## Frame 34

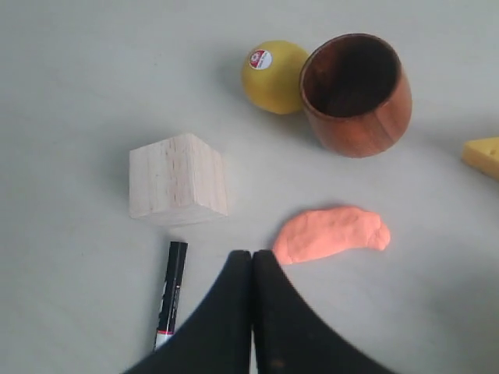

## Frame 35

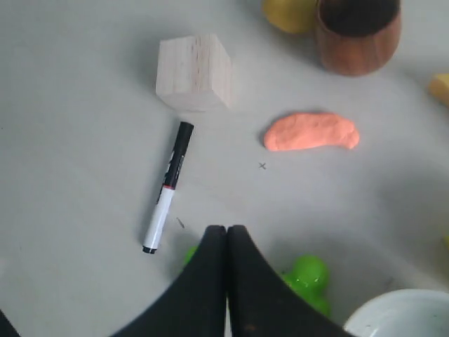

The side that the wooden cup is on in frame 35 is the right.
